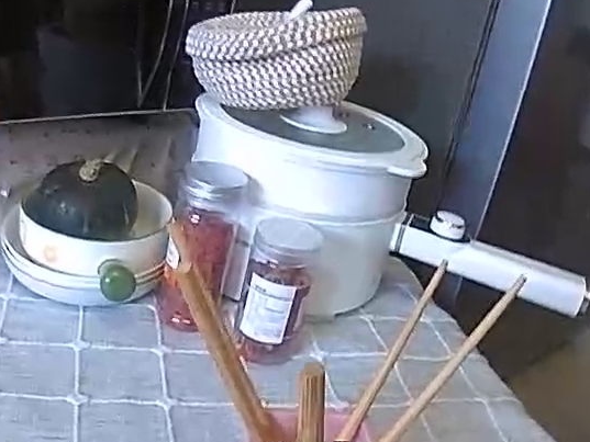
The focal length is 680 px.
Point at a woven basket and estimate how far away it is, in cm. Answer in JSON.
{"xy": [278, 56], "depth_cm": 58.2}
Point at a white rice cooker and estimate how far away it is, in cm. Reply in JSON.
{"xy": [314, 185], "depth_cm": 58.8}
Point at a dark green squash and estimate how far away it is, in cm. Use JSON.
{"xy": [91, 229], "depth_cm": 58.6}
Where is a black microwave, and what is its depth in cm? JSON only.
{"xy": [51, 15], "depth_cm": 62.1}
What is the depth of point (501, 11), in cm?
72.2
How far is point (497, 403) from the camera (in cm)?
62.0
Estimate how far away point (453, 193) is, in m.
0.828
